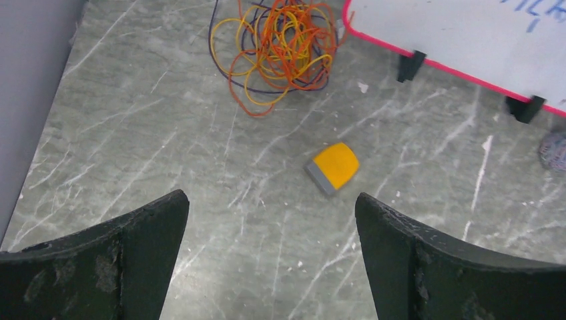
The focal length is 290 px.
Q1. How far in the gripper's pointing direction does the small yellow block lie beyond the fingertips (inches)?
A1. 5

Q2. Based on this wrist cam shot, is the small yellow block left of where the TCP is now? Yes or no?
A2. No

